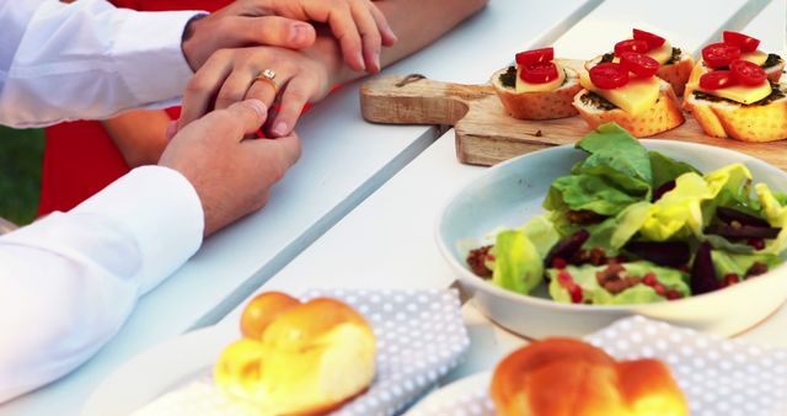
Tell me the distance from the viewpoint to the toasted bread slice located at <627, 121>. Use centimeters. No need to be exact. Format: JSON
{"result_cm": 114}
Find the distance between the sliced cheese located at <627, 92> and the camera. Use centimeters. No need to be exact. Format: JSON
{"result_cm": 114}
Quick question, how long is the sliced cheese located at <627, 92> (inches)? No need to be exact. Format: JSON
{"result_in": 2}
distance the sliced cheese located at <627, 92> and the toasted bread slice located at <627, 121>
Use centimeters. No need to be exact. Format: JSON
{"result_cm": 2}
